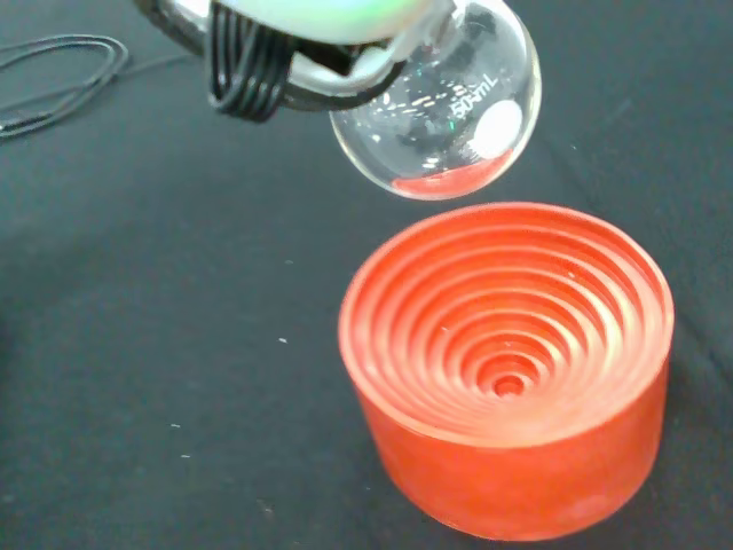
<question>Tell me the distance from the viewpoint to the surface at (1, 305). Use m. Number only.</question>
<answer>0.335</answer>
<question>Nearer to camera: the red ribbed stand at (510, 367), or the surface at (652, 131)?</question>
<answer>red ribbed stand at (510, 367)</answer>
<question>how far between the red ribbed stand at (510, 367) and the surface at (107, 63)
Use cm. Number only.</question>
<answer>42.1</answer>
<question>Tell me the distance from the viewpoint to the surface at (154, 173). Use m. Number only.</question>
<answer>0.399</answer>
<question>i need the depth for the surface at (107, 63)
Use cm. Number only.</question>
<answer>52.3</answer>
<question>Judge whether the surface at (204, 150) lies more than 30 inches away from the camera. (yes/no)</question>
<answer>No.</answer>
